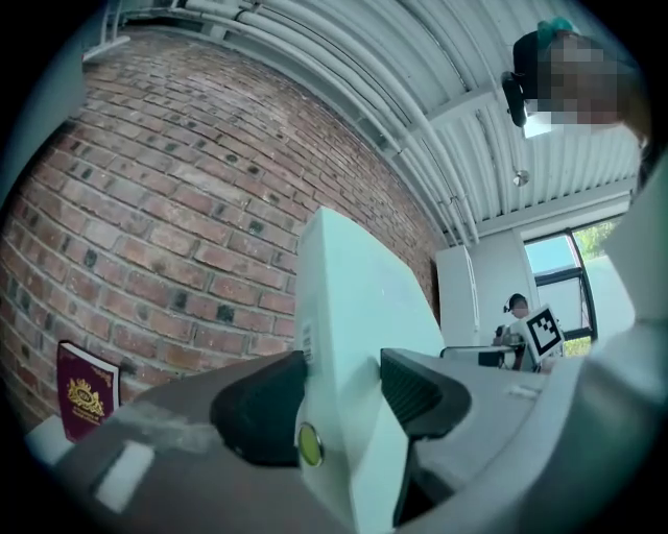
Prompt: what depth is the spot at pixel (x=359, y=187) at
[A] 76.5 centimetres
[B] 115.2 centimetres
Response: A

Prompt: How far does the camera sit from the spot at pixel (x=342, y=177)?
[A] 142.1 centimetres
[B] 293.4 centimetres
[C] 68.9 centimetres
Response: C

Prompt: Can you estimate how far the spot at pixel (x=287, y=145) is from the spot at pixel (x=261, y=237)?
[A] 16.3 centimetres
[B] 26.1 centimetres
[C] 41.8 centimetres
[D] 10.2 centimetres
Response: C

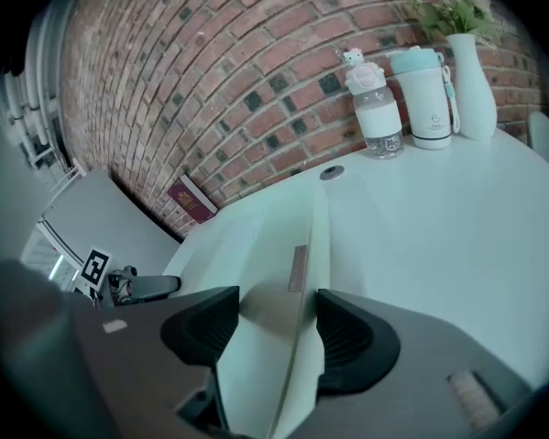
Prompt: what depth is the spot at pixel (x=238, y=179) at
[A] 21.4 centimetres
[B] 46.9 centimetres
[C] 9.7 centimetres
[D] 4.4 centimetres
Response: B

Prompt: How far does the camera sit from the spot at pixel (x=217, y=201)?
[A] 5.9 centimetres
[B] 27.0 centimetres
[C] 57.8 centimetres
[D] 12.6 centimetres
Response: C

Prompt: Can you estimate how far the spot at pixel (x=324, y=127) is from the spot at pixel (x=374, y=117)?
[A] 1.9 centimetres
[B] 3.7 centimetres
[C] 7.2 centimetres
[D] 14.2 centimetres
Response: D

